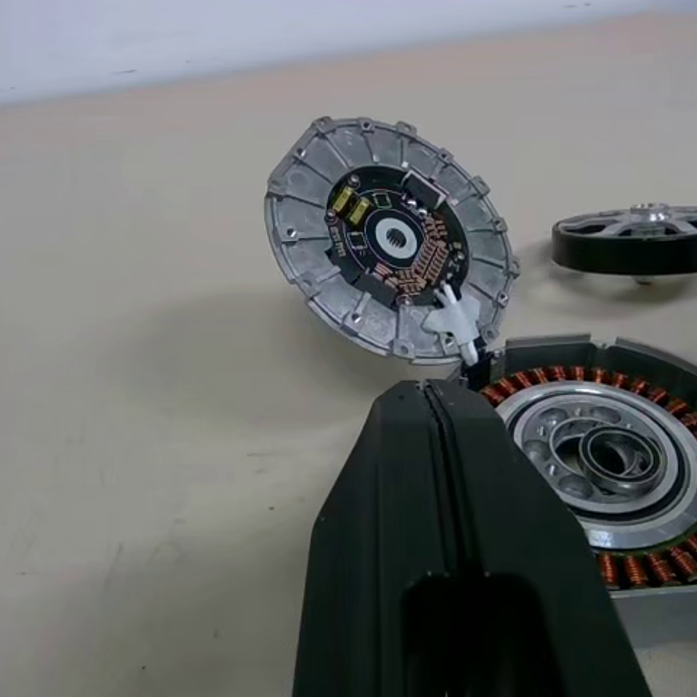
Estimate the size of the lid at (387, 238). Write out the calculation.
Physical size ≈ 8.3 cm
Edges: (287, 156), (497, 327)
Apparent size = √((497 − 287)² + (327 − 156)²) = 271 px
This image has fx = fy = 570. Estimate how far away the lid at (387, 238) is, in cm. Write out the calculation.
Depth = focal length × physical size / apparent size = 570 × 8.3 / 271 = 17.5 cm
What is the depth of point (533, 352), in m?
0.181
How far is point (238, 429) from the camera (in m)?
0.184
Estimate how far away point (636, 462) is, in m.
0.146
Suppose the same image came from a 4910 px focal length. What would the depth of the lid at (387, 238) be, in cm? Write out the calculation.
Depth = focal length × physical size / apparent size = 4910 × 8.3 / 271 = 150.4 cm
